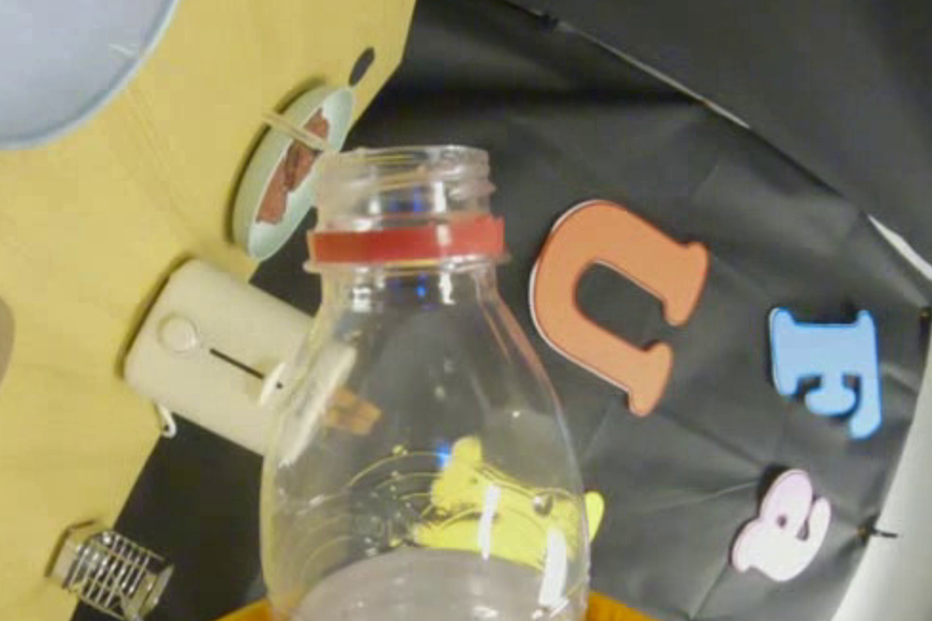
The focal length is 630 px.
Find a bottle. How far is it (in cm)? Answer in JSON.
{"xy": [425, 520], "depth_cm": 9.4}
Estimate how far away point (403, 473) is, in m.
0.10
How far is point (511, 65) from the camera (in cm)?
93.5
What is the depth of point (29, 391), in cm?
40.1
